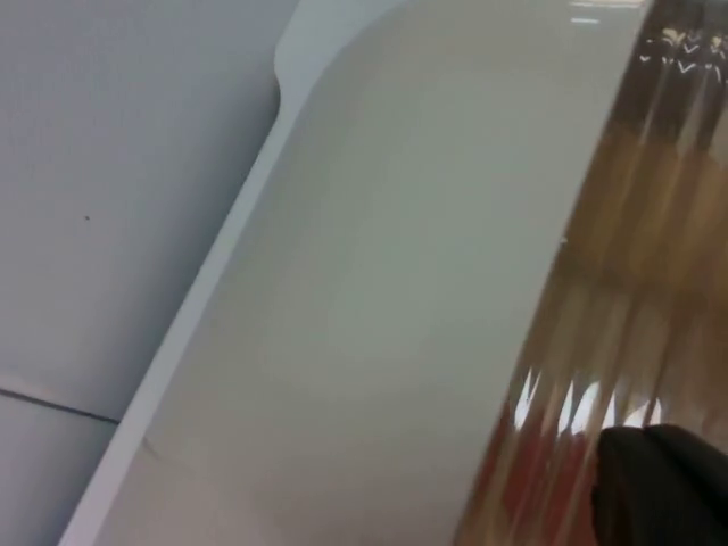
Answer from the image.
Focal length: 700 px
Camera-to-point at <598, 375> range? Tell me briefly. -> I'd say 0.371m.
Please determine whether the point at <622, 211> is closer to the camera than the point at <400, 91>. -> Yes.
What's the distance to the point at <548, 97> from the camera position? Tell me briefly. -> About 0.440m from the camera.
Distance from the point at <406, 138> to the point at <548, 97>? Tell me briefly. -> It's about 0.092m.
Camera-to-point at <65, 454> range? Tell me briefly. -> 0.474m from the camera.
